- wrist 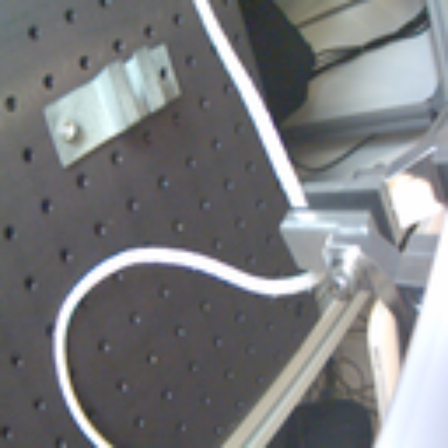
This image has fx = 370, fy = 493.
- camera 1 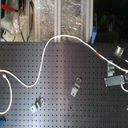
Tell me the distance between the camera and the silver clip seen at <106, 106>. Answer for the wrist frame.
215 mm
